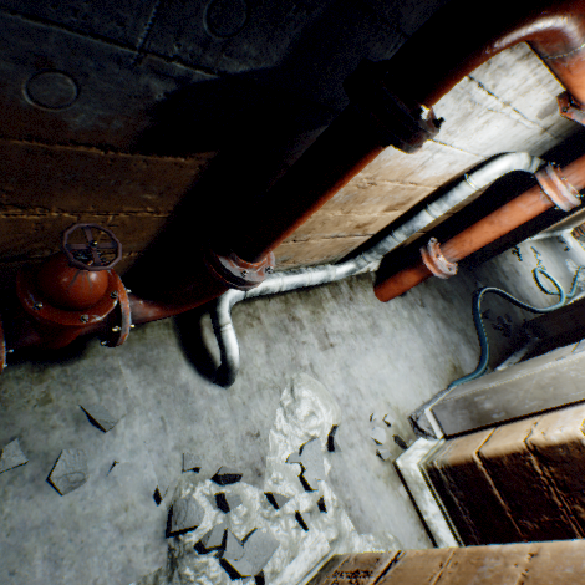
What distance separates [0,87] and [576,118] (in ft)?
8.93

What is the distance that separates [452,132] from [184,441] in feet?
7.26

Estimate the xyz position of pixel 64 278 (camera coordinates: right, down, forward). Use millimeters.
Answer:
(-848, -57, 1447)

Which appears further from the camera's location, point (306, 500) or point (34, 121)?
point (306, 500)

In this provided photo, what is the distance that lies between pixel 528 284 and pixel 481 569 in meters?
7.11

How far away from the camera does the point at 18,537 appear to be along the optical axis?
5.26ft

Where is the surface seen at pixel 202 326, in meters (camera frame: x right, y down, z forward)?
(-0.59, 0.21, 2.60)

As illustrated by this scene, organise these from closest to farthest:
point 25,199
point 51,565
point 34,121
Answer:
point 34,121 → point 25,199 → point 51,565

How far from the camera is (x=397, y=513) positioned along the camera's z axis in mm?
2915

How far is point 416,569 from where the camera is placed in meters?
1.75

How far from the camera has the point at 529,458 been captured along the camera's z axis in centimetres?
256

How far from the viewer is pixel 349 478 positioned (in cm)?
279

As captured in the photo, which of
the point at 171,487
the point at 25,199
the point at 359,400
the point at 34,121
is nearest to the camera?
the point at 34,121

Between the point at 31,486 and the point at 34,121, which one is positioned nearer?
the point at 34,121

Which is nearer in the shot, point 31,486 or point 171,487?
point 31,486

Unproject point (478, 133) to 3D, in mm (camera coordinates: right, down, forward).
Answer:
(1088, -937, 2318)

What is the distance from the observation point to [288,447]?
8.40 ft

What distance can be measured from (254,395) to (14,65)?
7.10 feet

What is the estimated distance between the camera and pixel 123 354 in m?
2.19

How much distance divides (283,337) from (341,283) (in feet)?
3.48

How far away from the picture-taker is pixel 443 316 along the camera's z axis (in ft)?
15.7

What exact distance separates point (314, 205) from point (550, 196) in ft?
7.14

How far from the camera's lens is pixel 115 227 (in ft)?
5.04
